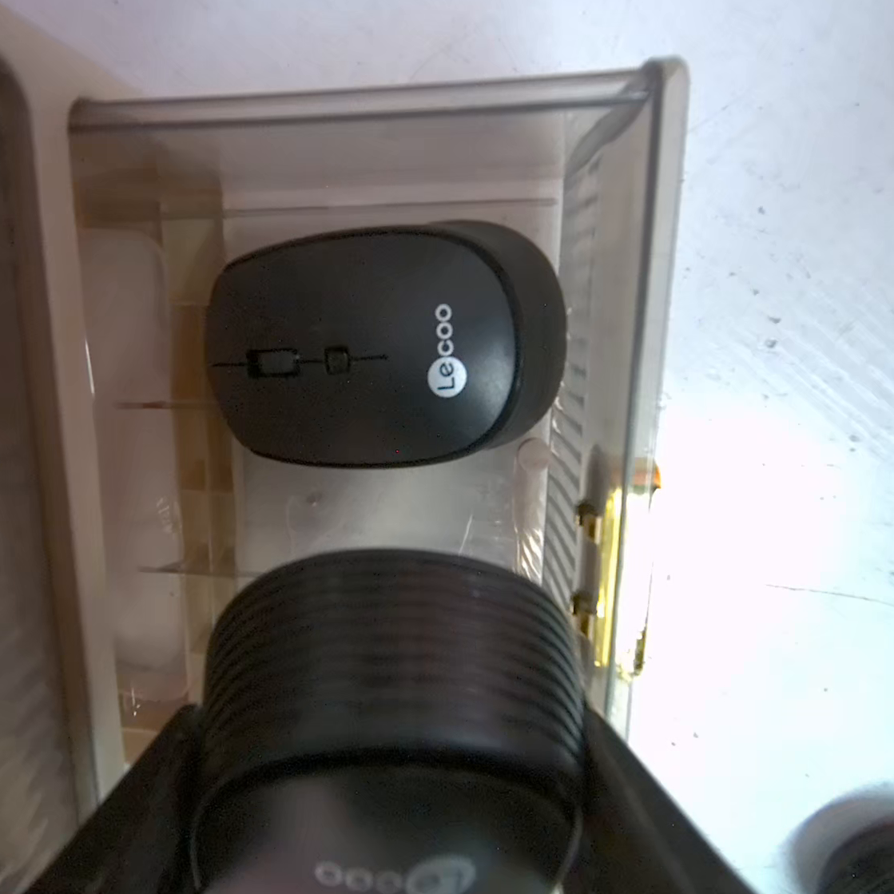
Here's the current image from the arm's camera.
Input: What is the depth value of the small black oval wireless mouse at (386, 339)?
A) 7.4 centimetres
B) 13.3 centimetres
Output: B
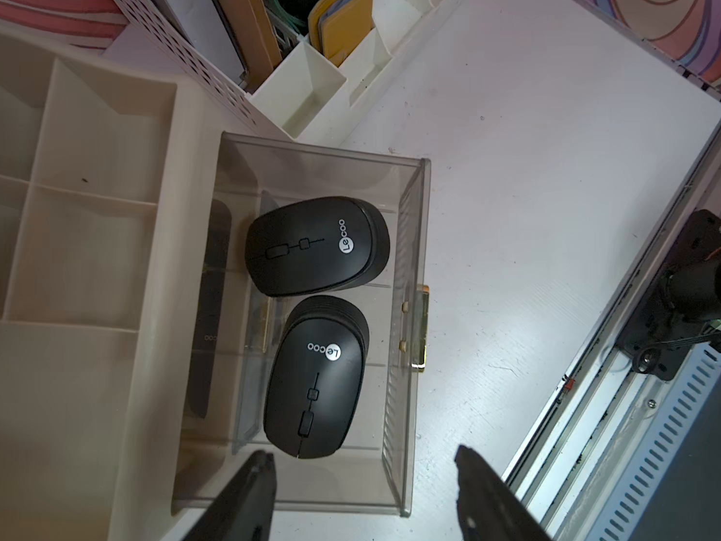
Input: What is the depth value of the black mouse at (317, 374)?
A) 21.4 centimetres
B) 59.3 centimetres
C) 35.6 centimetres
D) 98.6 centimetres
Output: A
